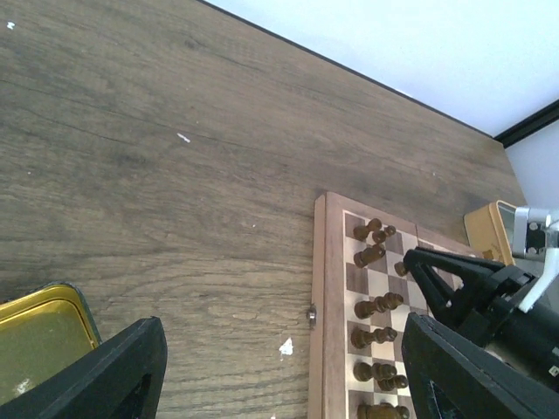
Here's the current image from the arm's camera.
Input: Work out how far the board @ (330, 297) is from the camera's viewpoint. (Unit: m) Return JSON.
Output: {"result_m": 0.338}
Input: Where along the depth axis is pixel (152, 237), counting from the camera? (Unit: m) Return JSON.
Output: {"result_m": 0.300}
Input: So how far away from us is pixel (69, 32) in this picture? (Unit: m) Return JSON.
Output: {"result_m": 0.346}
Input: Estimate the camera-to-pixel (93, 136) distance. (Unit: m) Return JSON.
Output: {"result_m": 0.312}
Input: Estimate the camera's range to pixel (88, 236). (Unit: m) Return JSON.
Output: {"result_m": 0.274}
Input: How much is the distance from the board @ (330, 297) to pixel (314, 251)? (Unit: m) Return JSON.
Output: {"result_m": 0.058}
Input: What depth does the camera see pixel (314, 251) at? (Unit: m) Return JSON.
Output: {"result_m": 0.377}
